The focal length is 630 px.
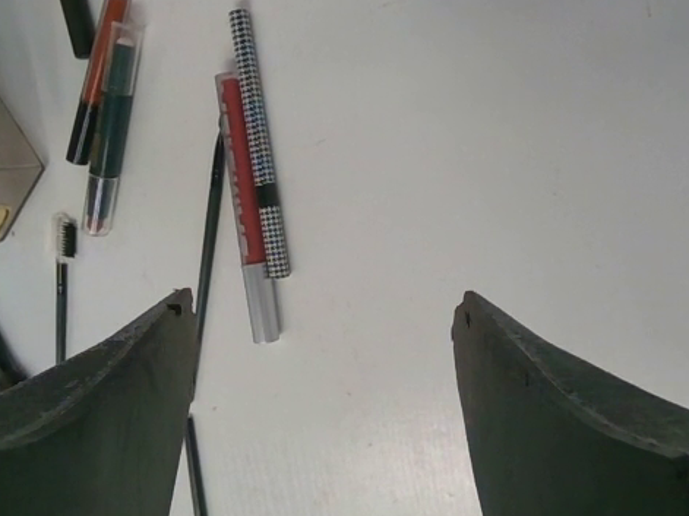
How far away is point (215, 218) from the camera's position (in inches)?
12.82

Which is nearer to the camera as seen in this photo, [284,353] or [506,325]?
[506,325]

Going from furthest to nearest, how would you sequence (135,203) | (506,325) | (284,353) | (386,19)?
(135,203) → (284,353) → (386,19) → (506,325)

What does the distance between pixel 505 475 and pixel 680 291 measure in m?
0.144

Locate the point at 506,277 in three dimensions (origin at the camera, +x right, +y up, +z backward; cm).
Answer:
(6.4, -0.7, -25.2)

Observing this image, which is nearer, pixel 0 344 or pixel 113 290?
pixel 113 290

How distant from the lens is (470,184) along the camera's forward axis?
253 millimetres

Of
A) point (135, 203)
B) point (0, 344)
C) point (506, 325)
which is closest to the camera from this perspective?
point (506, 325)

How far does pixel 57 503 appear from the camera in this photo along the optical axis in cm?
7.3

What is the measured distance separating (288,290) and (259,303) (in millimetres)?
16

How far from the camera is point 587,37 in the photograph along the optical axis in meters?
0.222

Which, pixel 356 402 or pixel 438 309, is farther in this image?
pixel 356 402

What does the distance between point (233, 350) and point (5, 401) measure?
25.2 centimetres

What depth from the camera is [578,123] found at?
228mm

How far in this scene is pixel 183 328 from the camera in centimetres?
13.5

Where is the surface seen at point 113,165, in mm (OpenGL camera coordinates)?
(-132, 52, -353)

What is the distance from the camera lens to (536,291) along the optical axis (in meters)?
0.247

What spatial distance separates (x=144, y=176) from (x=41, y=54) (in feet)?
0.382

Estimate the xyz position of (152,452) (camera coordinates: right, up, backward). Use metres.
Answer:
(-0.034, -0.034, -0.112)

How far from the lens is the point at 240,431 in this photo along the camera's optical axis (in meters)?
0.343

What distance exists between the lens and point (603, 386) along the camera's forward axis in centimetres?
9.3

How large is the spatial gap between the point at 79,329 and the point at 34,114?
0.142 meters

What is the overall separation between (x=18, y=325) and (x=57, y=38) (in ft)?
0.664
